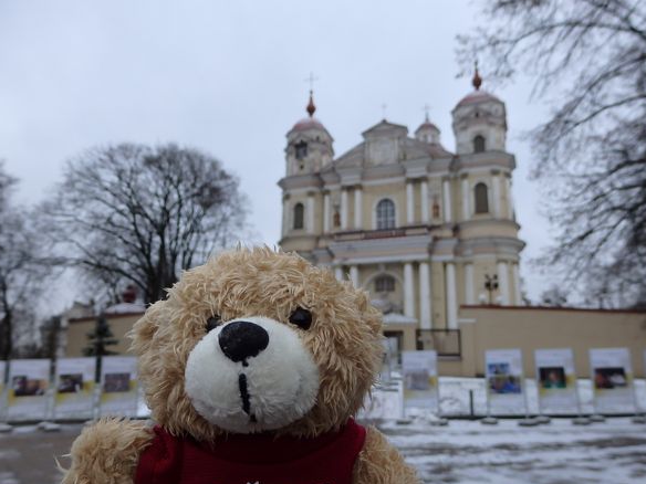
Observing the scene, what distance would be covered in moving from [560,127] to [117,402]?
1047cm

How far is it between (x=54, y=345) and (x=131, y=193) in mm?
22785

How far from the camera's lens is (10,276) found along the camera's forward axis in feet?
75.8

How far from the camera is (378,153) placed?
1299 inches

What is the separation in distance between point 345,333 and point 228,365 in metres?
0.43

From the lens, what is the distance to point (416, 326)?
2515 cm

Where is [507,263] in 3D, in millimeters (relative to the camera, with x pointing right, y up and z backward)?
(11057, -1297, -28343)

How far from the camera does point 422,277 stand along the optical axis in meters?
28.2

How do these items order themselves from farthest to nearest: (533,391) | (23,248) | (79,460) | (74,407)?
(23,248) → (533,391) → (74,407) → (79,460)

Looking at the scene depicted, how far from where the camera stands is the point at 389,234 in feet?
96.0

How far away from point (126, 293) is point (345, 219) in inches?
573

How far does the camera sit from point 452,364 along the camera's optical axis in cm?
1787

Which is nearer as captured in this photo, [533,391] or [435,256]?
[533,391]

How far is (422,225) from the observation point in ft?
95.9

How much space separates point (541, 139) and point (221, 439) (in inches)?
293

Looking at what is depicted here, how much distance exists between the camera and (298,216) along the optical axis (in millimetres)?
34174

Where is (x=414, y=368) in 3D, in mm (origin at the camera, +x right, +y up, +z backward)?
(2050, -2843, -10557)

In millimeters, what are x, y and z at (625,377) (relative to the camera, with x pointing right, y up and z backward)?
(6706, -3003, -10410)

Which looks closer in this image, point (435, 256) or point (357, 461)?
point (357, 461)

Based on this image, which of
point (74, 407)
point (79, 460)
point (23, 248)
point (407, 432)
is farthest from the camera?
point (23, 248)

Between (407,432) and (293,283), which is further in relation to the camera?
(407,432)

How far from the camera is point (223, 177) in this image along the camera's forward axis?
27.3 meters

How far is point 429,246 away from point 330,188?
28.5ft
